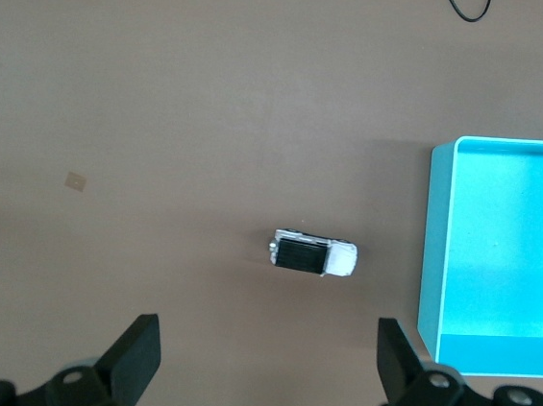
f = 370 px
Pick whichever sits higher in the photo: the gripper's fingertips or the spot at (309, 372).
In the photo, the gripper's fingertips appear higher than the spot at (309, 372).
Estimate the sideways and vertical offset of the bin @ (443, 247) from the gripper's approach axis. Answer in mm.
Aligning the claw with the bin @ (443, 247) in the gripper's own frame takes 210 mm right and 52 mm down.
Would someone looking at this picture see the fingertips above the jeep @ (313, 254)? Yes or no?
No.
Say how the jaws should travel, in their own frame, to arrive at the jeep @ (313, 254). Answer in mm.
It's 38 mm right, 70 mm down and 351 mm forward in the gripper's frame.
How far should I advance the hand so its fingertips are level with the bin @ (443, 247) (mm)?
324 mm in the pointing direction.
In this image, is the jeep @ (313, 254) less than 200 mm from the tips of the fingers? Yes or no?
No
